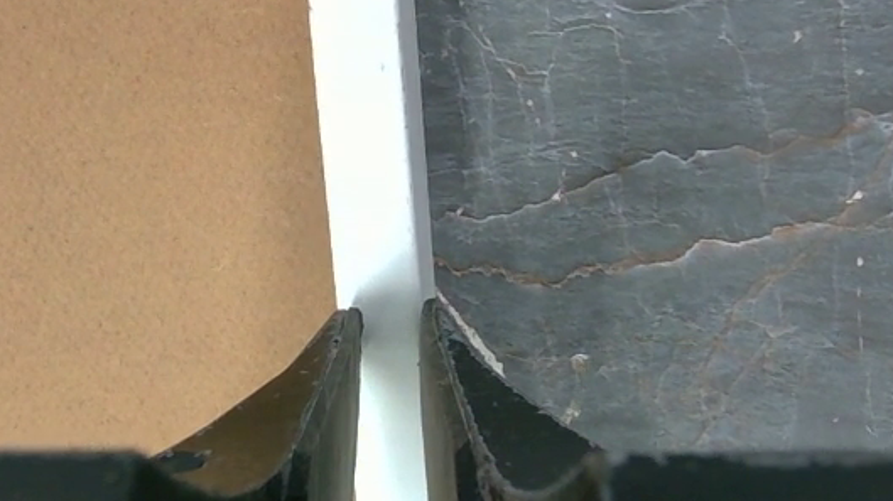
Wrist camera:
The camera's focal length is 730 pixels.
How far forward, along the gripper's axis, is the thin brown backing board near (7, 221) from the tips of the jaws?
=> Approximately 0.030 m
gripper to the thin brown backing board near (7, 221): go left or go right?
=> Left
